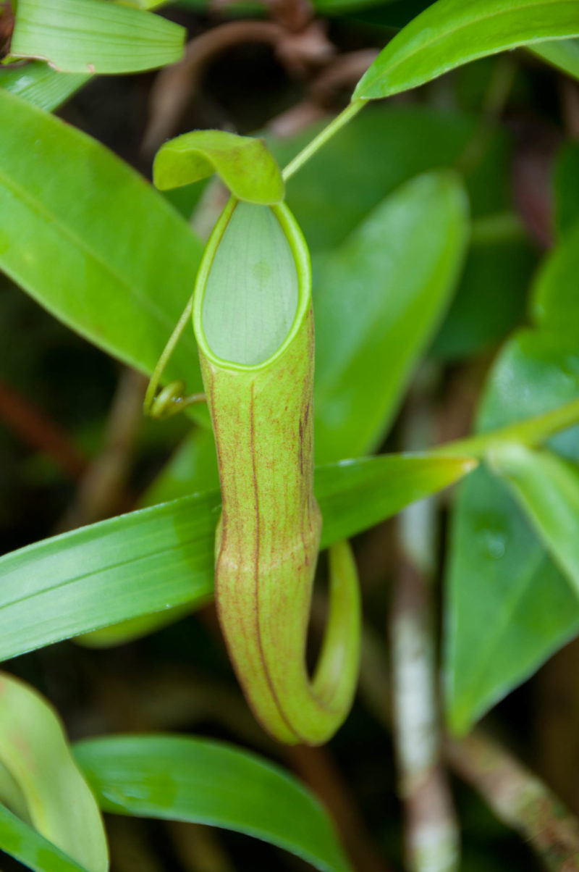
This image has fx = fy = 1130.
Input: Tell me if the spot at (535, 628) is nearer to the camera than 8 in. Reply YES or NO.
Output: NO
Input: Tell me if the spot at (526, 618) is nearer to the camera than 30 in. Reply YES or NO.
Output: YES
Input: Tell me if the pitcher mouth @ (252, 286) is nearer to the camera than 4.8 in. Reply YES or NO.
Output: NO
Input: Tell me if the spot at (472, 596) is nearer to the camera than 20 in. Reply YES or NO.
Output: YES
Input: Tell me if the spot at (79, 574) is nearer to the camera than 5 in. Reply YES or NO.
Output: NO
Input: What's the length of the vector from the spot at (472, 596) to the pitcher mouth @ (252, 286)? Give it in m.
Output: roughly 0.160 m
